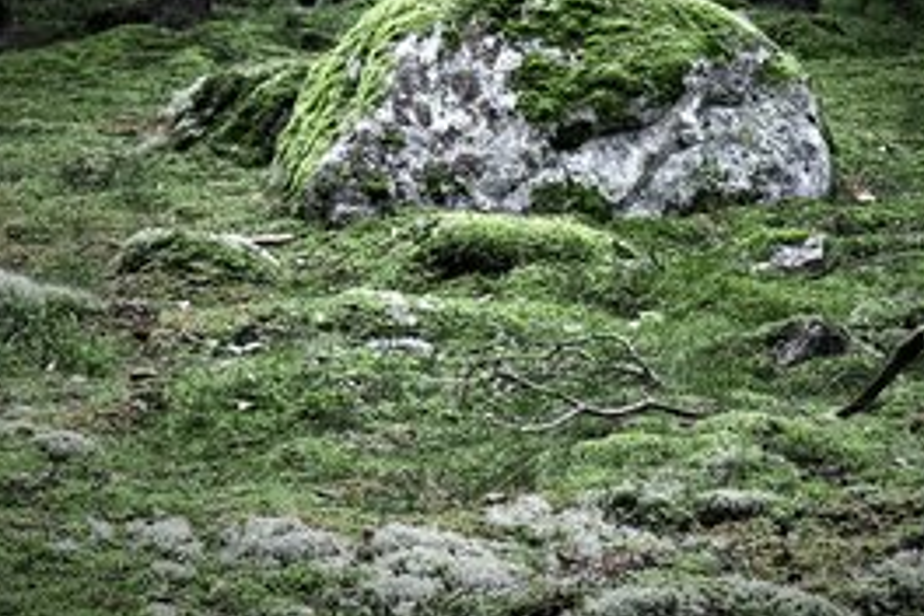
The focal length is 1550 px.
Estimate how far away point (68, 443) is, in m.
6.881
